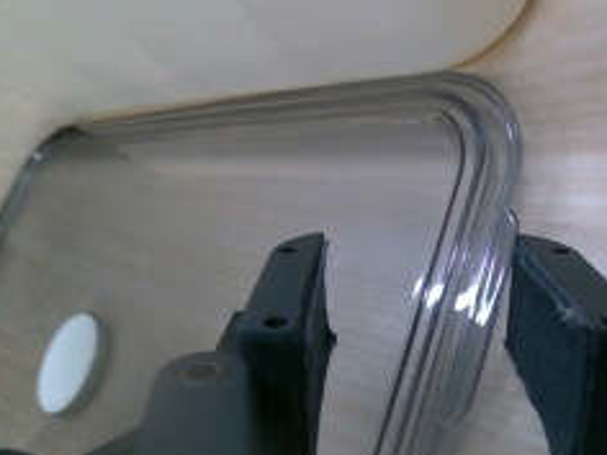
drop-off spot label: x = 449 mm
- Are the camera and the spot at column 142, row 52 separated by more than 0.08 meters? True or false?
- true
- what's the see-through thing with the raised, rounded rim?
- it looks like a clear plastic tray or lid.
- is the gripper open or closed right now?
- it's open, with a gap between the two black jaws.
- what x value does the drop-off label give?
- the drop-off label gives an x of 449 mm.
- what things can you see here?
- clear plastic tray, white round piece, white rounded object, wooden surface, black gripper
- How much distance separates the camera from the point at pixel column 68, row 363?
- 0.202 meters
